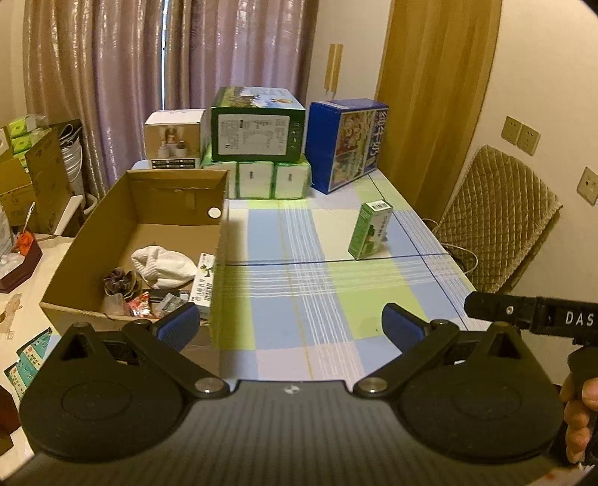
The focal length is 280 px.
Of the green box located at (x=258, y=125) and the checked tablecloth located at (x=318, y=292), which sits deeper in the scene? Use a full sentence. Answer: Between the green box located at (x=258, y=125) and the checked tablecloth located at (x=318, y=292), the more distant from the lens is the green box.
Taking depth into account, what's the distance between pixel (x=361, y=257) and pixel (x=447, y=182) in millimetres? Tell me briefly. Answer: Straight-line distance, pixel (x=361, y=257) to pixel (x=447, y=182): 805 mm.
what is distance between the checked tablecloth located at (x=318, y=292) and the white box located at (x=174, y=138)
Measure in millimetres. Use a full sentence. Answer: The direct distance between the checked tablecloth located at (x=318, y=292) and the white box located at (x=174, y=138) works out to 458 mm.
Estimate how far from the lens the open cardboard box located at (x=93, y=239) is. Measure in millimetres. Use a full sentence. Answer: From the look of it, the open cardboard box located at (x=93, y=239) is 357 mm from the camera.
